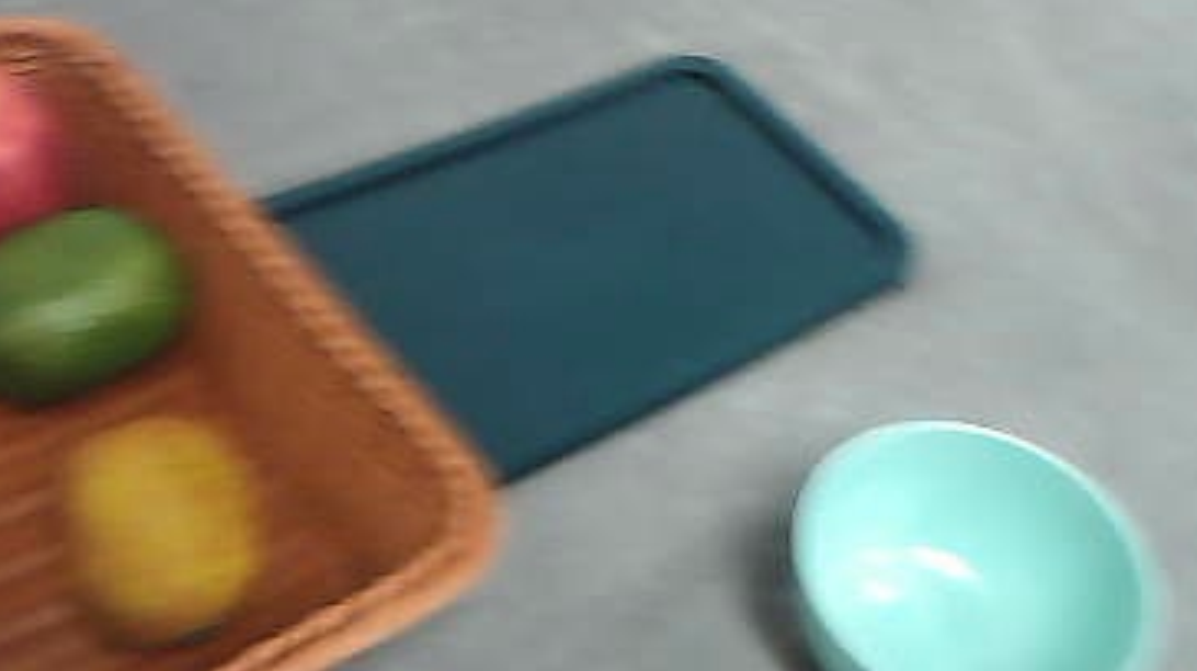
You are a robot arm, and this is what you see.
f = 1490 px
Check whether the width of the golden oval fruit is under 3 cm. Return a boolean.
False

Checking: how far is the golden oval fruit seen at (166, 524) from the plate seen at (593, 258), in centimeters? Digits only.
23.1

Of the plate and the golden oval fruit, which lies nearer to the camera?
golden oval fruit

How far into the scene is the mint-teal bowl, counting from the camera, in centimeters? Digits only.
52.8

